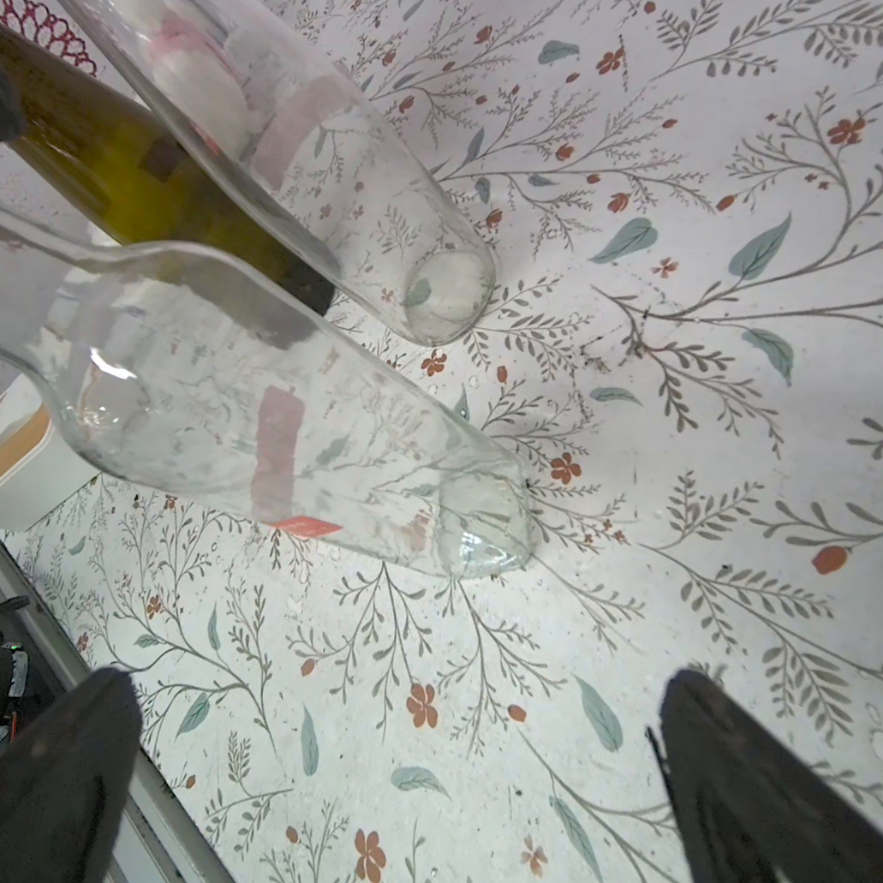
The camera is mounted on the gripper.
Is the fingertip distance to the bottle at (99, 145) shorter than 0.5 metres? Answer yes or no.
=> yes
